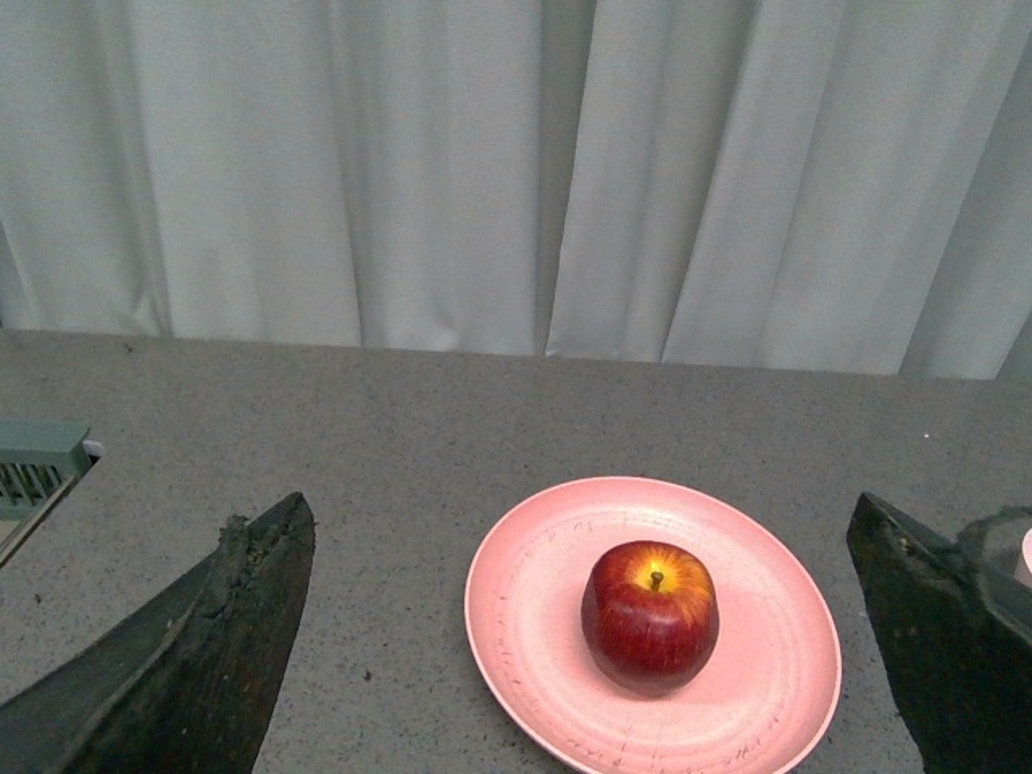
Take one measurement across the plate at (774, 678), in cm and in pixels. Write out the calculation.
Physical size: about 22.7 cm
Opposite edges: (466, 624), (834, 624)
Size in pixels = 834 - 466 = 368 px
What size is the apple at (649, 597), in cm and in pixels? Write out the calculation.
Physical size: about 8.3 cm
Opposite edges: (649, 540), (649, 694)
Size in pixels = 694 - 540 = 154 px
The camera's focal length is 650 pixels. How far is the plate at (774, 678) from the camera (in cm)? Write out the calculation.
Depth = focal length * physical size / size in pixels = 650 * 22.7 / 368 = 40.1 cm
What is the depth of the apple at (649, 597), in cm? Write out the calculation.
Depth = focal length * physical size / size in pixels = 650 * 8.3 / 154 = 35.0 cm
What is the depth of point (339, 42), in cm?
55.0
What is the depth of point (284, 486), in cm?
51.5
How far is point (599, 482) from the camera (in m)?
0.490
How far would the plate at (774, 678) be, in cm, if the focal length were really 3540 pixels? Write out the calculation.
Depth = focal length * physical size / size in pixels = 3540 * 22.7 / 368 = 218.4 cm
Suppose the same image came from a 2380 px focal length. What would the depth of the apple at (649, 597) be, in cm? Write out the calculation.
Depth = focal length * physical size / size in pixels = 2380 * 8.3 / 154 = 128.3 cm
